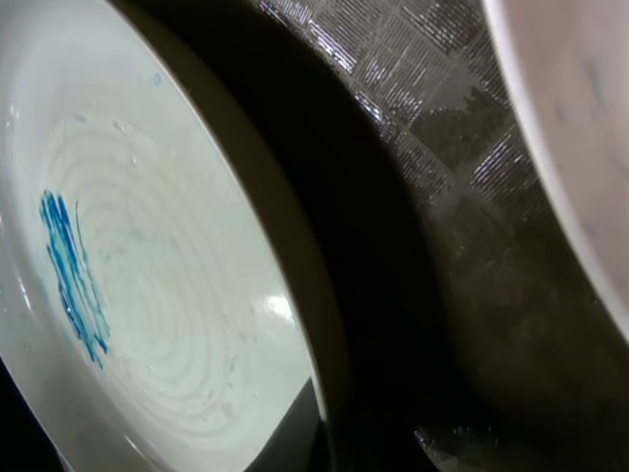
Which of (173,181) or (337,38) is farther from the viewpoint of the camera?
(173,181)

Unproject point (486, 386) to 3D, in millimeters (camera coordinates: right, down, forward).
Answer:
(31, 27, 77)

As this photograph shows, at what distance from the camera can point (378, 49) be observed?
0.230 ft

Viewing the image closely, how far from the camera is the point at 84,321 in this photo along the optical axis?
0.166 m

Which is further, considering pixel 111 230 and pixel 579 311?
pixel 111 230

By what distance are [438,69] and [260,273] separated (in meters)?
0.055

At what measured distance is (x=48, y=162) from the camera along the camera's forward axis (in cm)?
14.3

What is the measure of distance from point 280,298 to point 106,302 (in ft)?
0.275

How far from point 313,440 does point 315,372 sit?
0.012 meters

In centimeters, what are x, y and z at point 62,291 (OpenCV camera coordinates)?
(-9.2, 2.0, 16.8)

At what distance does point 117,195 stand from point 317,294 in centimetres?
7.4

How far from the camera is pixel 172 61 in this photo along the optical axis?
0.084 metres

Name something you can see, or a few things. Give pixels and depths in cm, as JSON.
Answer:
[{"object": "plate", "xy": [121, 263], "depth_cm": 13.6}]

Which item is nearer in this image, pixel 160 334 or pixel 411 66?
pixel 411 66

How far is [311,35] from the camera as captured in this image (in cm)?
7.7

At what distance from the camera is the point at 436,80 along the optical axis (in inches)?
2.59

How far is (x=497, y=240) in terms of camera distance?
0.067 meters

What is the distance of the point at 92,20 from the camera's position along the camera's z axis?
0.103 meters
